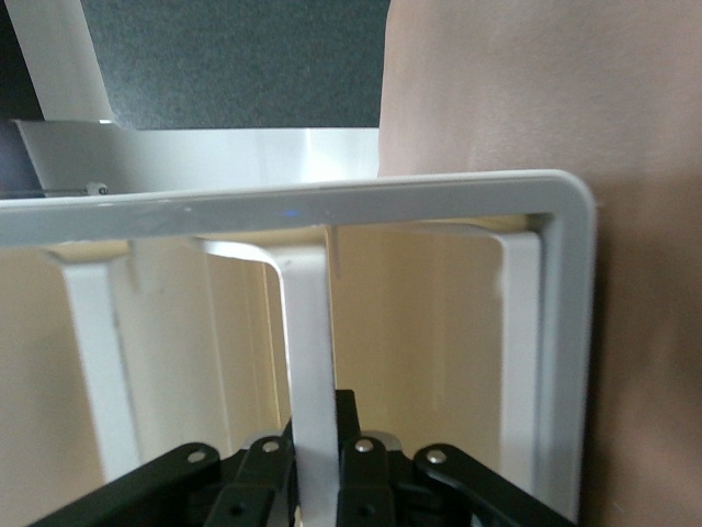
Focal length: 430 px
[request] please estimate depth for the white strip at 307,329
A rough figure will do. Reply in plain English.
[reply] Measured from the camera, the white strip at 307,329 is 4 inches away.
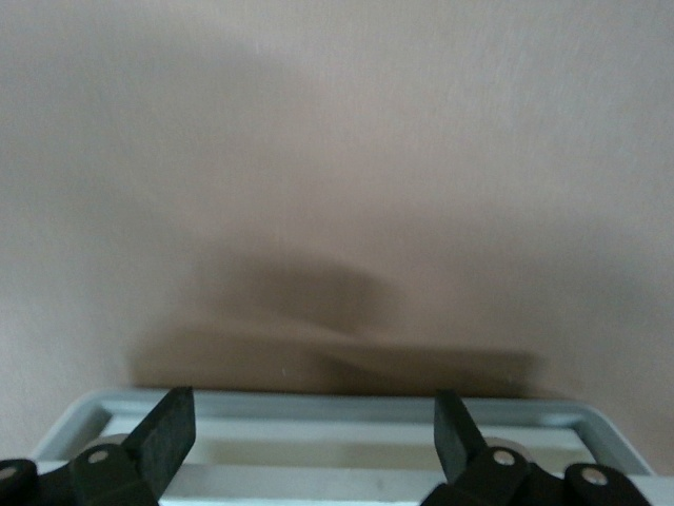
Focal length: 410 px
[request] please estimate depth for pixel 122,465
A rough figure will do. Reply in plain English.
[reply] Measured from the camera, pixel 122,465 is 4 inches away.
